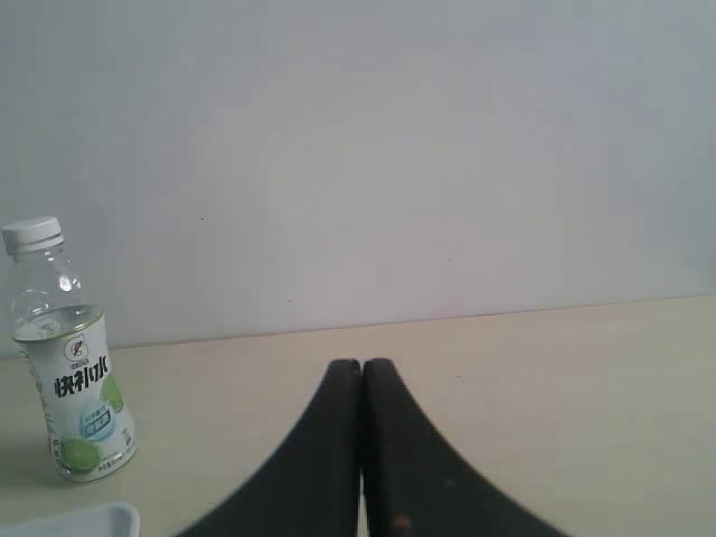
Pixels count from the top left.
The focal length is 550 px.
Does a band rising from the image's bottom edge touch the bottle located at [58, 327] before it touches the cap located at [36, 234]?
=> yes
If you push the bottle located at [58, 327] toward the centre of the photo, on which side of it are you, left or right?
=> left
